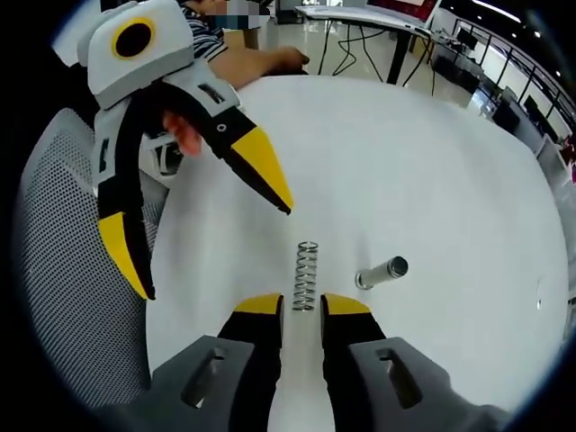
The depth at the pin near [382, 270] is 9.2 centimeters.
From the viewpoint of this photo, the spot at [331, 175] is 18.1 centimeters away.
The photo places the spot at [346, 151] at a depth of 19.6 centimeters.
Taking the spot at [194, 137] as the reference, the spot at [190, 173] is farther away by 5.9 centimeters.
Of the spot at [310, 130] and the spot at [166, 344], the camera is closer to the spot at [166, 344].
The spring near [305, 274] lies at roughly 13.6 centimeters from the camera.
